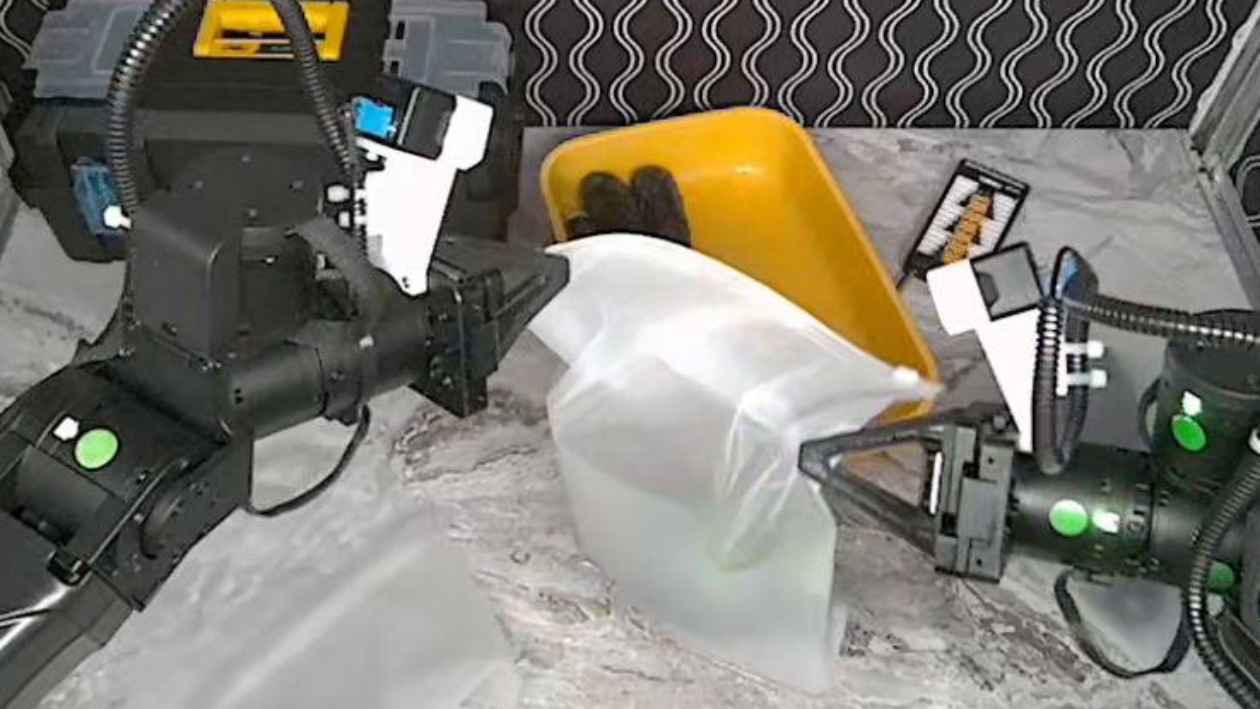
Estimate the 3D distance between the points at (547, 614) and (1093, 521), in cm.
46.9
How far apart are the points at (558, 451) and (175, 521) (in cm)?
28.4
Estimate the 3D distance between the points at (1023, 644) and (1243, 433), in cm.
48.8
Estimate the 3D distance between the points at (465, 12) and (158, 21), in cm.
65.2
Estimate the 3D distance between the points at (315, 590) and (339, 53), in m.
0.42
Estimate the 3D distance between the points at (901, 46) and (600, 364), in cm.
64.3
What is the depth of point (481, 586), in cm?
92.9
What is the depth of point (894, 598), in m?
0.94
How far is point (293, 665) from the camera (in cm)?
89.6
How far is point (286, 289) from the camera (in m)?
0.50
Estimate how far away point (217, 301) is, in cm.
47.6
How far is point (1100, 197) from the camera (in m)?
1.19
